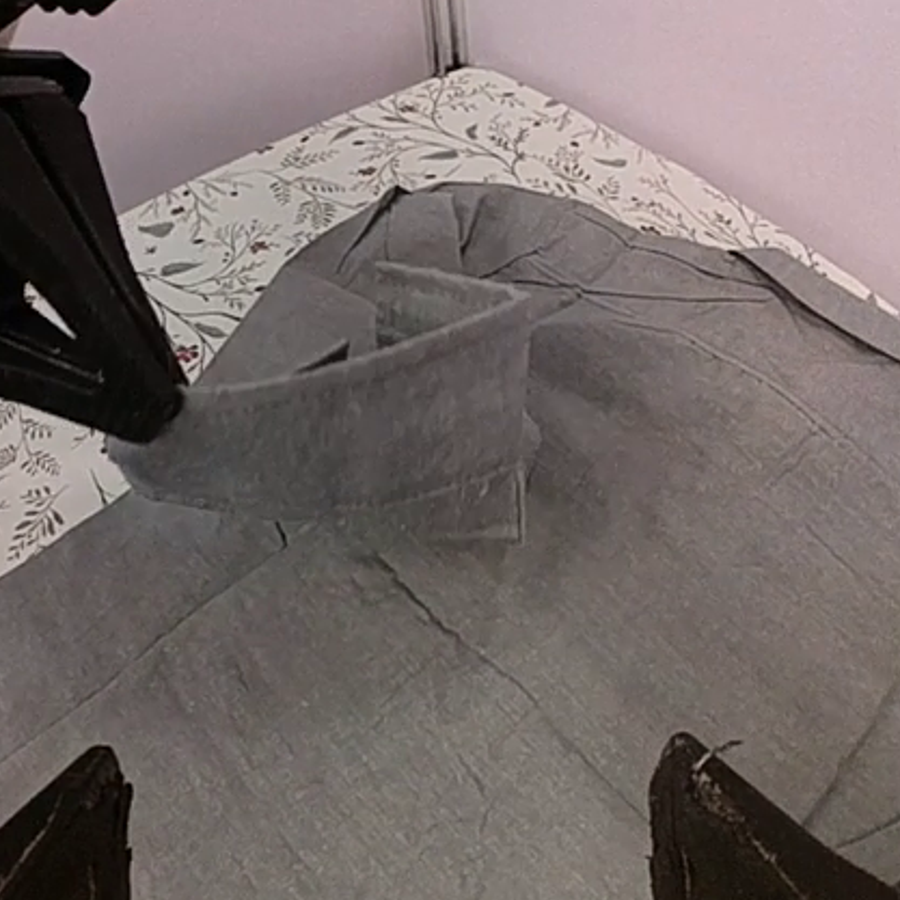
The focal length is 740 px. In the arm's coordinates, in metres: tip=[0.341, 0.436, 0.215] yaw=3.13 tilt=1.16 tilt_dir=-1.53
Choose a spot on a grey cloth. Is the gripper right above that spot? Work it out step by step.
Grey cloth: at (508, 547)
Going straight down, the gripper lands at: (449, 881)
Gap right in the picture ≈ 0.036 m
Gap up in the picture ≈ 0.150 m
Picture right, in the arm's axes = (cos(yaw), sin(yaw)) = (cos(3.13), sin(3.13)) = (-1.000, 0.012)
Picture up, in the arm's axes = (-sin(yaw), cos(yaw)) = (-0.012, -1.000)
Move = gap right × picture right + gap up × picture up = 0.036 × (-1.000, 0.012) + 0.150 × (-0.012, -1.000) = (-0.038, -0.150) m
Goal = tip + move = (0.341, 0.436) + (-0.038, -0.150) = (0.303, 0.286) m
Distance to move = √((-0.038)² + (-0.150)²) = 0.155 m
Lined up (within 0.02 m)? 0.155 ≥ 0.02, so no
